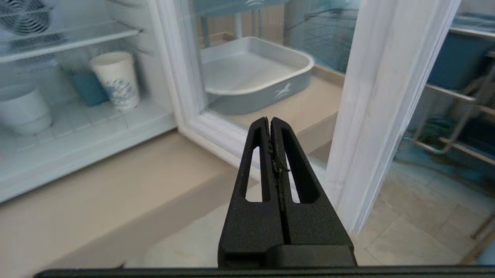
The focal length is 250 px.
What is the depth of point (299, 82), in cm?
64.3
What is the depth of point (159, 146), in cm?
50.3
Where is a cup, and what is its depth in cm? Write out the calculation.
Position in the image: (24, 110)
Endpoints: (20, 84), (28, 135)
Span in pixels = sqrt((28 - 20)^2 + (135 - 84)^2) = 52 px
Actual span: about 9.6 cm
Depth = focal length * actual span / span in pixels = 250 * 9.6 / 52 = 46.2 cm
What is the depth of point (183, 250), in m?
0.649
